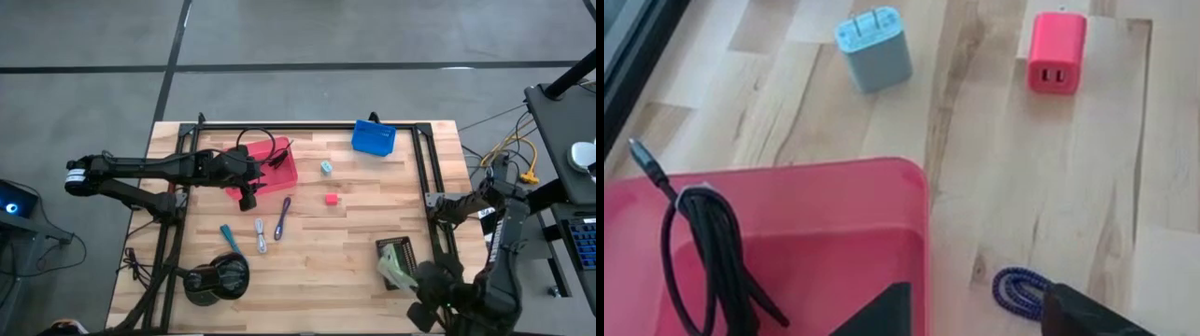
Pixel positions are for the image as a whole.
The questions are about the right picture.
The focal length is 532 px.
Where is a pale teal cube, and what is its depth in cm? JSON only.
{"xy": [873, 51], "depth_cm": 33.7}
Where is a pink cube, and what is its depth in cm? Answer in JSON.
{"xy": [1056, 51], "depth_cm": 32.1}
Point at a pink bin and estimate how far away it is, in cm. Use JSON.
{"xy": [845, 268], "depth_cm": 31.5}
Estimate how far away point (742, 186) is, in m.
0.287
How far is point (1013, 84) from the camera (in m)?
0.356
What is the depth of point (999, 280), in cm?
29.9
